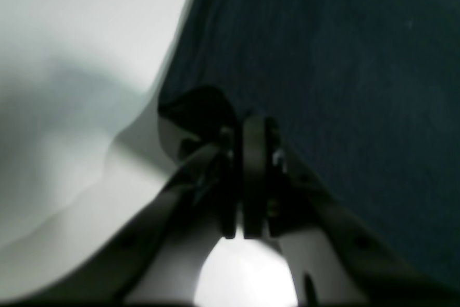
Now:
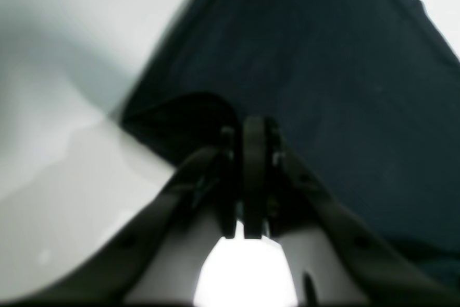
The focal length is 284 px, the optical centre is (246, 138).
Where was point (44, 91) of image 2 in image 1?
[68, 46]
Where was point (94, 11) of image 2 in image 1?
out of view
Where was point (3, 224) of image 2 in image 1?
[49, 173]
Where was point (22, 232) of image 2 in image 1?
[68, 179]
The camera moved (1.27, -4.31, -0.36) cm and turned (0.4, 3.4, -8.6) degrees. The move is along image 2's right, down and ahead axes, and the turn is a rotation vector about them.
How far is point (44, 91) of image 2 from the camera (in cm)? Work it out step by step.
In image 1: (68, 46)
Lens distortion: small
With the camera's turn undone = (68, 46) rotated by (-0.4, -3.4, 8.6) degrees = (61, 17)
Disparity in y = 17 - 91 = -74 px
Pixels from centre = 17 - 138 = -121 px
Depth = (focal length * move down - pixels from centre * move ahead) / disparity = (284 * (-4.31) - (-121) * (-0.36)) / (-74) = (-1224.04 - 43.56) / (-74) = -1267.6 / (-74) = 17.1 cm
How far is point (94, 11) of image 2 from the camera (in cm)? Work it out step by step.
In image 1: out of view, so can't triangulate
Depth: about 18.8 cm
